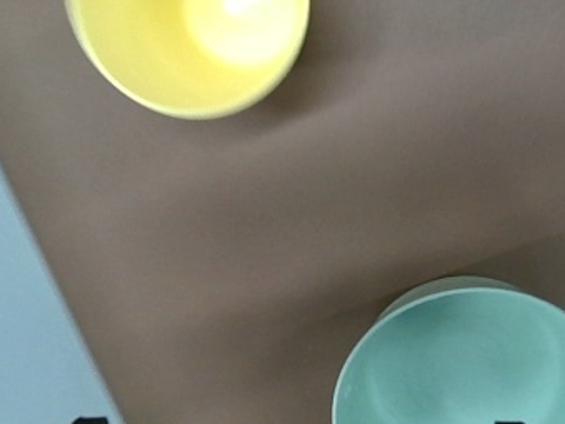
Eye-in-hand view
Say the depth of the spot at (x=315, y=296).
Answer: 315 mm
What's the camera's distance to the pale green bowl @ (x=474, y=406)?
Answer: 321 mm
I'd like the distance from the camera to the spot at (x=455, y=384).
Answer: 319 mm
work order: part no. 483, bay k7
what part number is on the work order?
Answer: part no. 483
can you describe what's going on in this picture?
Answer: a yellow cup or bowl sits at the top left and a pale green bowl at the bottom right, both on a brown surface and both cut off by the edge of the photo. a light bluish-grey area shows along the lower left, and small dark bits poke in at the bottom edge. the shot is a bit blurry and nothing is being held.
Can you tell how far the spot at (x=552, y=201) is from the camera?
Answer: 286 mm
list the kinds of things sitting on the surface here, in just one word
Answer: bowls
